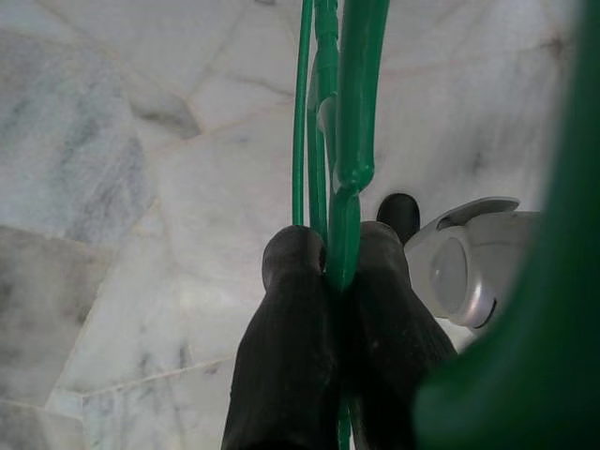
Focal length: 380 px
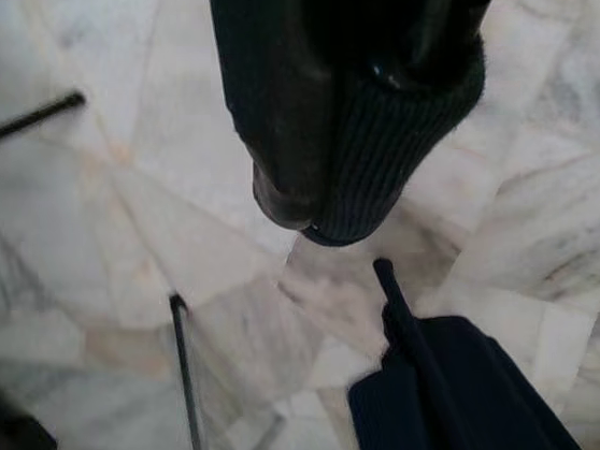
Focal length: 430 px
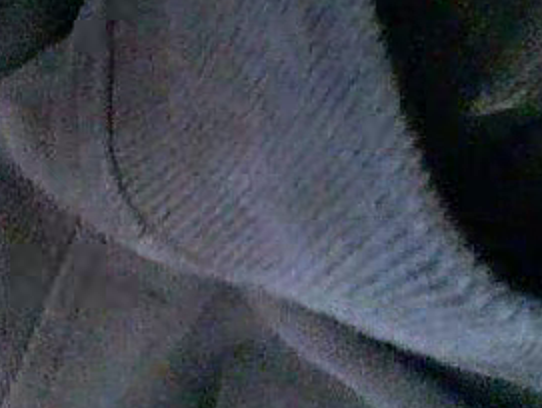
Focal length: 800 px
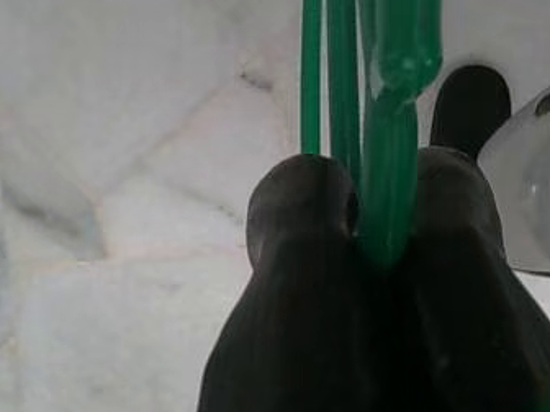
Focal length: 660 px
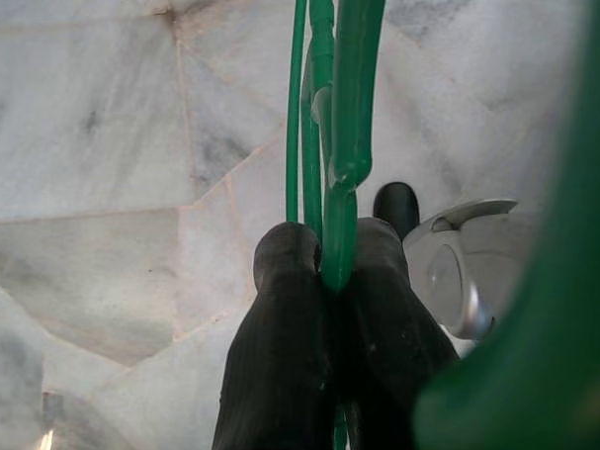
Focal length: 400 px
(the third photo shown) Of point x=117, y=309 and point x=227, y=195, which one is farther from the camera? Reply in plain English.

Between point x=227, y=195 and point x=117, y=309, the more distant from the lens is point x=117, y=309.

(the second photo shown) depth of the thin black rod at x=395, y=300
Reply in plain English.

The thin black rod at x=395, y=300 appears at a camera distance of 64.9 centimetres.

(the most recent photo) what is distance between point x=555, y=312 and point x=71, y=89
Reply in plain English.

The straight-line distance between point x=555, y=312 and point x=71, y=89 is 74.0 centimetres.

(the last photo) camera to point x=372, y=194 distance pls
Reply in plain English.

The camera sees point x=372, y=194 at a depth of 63.4 centimetres.

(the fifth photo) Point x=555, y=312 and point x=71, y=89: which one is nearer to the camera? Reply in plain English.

Point x=555, y=312 and point x=71, y=89 differ in depth, and the closer of them is point x=555, y=312.

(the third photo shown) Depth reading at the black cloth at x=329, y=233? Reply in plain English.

The black cloth at x=329, y=233 sits 7.1 centimetres from the camera.

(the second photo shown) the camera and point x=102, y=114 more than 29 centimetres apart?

yes

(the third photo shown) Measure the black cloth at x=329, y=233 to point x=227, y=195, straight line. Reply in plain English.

Between the black cloth at x=329, y=233 and point x=227, y=195, the distance is 1.1 centimetres.

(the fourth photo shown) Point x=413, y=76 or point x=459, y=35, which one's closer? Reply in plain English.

Between point x=459, y=35 and point x=413, y=76, the one that comes first in depth is point x=413, y=76.

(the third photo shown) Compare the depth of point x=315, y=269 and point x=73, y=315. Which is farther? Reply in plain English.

Seen from the camera, of point x=315, y=269 and point x=73, y=315 the further one is point x=73, y=315.

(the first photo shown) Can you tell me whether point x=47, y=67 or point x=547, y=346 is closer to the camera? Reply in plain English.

Of point x=47, y=67 and point x=547, y=346, the shallower in depth is point x=547, y=346.

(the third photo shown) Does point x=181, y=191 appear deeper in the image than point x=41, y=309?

no

